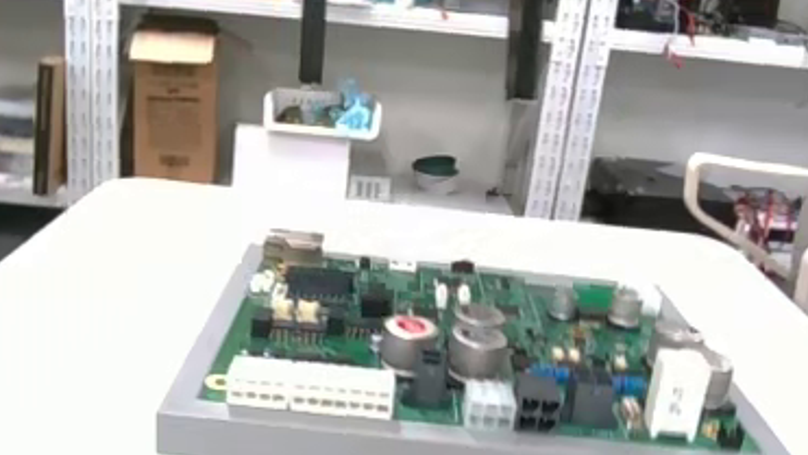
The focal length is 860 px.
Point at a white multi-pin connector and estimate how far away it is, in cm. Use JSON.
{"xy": [249, 382], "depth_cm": 27.6}
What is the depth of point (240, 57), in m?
2.685
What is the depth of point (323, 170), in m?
2.605
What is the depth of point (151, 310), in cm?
68.7
